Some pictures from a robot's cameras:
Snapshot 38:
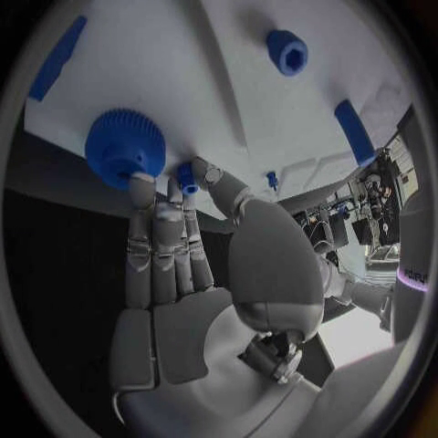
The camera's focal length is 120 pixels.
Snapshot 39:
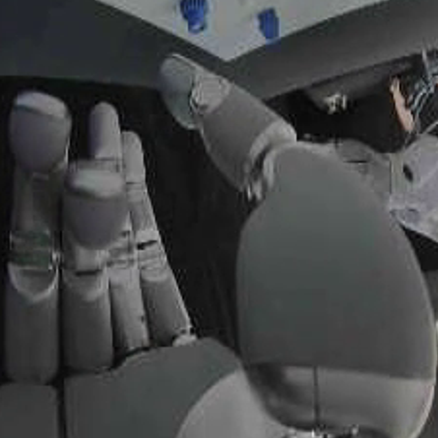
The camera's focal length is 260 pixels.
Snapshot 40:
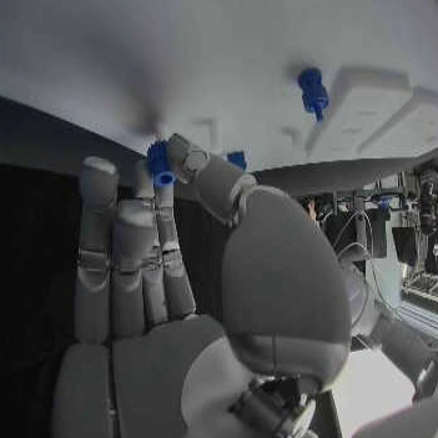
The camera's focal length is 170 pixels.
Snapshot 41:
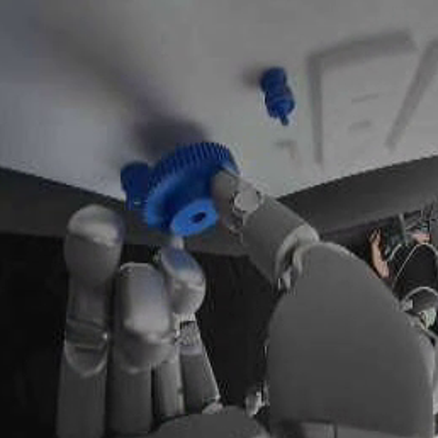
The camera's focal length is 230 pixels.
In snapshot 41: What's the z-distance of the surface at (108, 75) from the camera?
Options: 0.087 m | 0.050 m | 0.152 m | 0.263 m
0.087 m
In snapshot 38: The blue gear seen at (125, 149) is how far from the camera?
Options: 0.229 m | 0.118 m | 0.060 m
0.060 m
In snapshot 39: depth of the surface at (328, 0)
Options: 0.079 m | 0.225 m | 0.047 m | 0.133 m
0.225 m
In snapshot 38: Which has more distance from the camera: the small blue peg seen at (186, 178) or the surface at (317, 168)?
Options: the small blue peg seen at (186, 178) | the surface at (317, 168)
the surface at (317, 168)
